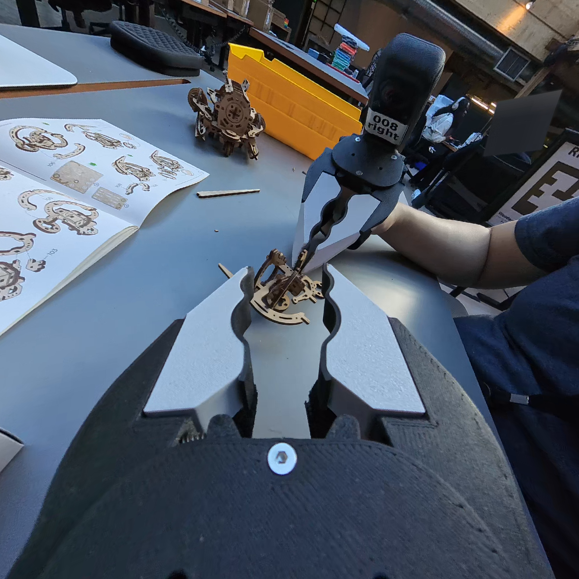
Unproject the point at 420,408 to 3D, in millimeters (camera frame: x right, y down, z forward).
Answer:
(34, 31, 63)

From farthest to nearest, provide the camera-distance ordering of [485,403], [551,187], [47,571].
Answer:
[551,187]
[485,403]
[47,571]

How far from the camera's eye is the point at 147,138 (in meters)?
0.315

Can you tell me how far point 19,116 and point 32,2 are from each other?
2.414 meters

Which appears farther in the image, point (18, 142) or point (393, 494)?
point (18, 142)

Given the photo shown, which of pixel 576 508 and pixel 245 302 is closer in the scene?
pixel 245 302

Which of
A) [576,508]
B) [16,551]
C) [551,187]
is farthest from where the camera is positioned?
[551,187]

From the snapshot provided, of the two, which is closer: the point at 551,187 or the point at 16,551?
the point at 16,551

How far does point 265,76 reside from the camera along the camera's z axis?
0.449m

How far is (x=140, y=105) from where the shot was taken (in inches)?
14.47

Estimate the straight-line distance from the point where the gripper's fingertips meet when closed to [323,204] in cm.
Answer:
10.2

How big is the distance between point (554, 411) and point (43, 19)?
3634 mm

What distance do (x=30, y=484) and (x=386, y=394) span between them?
14.9 centimetres

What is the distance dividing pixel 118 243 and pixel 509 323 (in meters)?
0.422

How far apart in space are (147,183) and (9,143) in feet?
0.333

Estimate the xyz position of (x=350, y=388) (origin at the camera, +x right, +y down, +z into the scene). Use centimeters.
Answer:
(1.7, 2.8, 6.8)

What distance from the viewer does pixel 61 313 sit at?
147 millimetres

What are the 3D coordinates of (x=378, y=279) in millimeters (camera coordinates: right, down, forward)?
(119, -13, 324)

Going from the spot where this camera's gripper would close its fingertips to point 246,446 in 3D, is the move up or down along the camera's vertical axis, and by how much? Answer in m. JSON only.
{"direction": "down", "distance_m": 0.048}

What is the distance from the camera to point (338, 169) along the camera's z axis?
0.240 meters

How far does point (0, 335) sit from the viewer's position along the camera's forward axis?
12.8 centimetres

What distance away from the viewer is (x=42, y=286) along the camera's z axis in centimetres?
14.8

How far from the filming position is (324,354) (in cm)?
7.8

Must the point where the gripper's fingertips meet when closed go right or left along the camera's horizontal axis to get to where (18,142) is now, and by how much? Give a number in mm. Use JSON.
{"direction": "left", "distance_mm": 226}

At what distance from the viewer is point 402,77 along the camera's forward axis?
17.5 centimetres

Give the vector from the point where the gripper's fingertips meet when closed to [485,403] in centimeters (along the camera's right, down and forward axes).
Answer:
(20.7, 13.4, 10.3)

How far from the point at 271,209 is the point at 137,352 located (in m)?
0.241
